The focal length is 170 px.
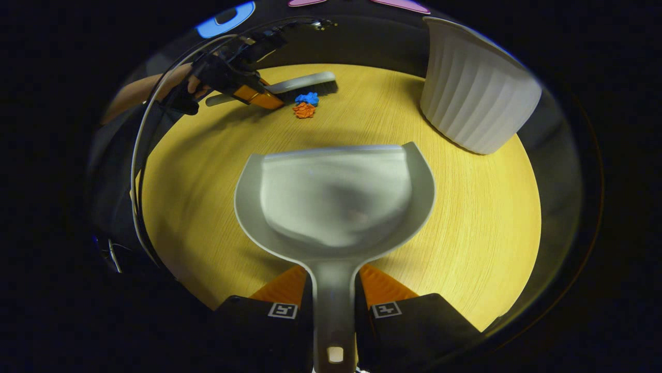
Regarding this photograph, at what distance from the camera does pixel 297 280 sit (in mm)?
103

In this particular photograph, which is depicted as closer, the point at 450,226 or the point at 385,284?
the point at 385,284

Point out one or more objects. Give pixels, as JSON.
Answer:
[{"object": "yellow table", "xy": [481, 217]}, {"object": "white garbage bin", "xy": [473, 93]}]

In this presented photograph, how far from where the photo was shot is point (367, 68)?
351 millimetres

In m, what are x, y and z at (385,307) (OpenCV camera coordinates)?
(0.027, 0.069, 0.062)

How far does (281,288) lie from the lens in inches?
3.52

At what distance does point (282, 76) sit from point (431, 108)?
0.422 m

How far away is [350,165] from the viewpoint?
18.6 cm

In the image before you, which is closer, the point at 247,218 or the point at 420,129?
the point at 247,218

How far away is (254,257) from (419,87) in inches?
20.04

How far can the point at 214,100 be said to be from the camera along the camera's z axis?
0.201 metres

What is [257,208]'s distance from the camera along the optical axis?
0.560 ft

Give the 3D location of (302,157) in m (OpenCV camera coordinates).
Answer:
(-0.035, -0.045, 0.192)

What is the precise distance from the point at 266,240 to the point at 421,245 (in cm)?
16.1

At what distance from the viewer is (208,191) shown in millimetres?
215

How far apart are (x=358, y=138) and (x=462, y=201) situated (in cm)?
17.7

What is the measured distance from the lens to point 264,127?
0.843ft
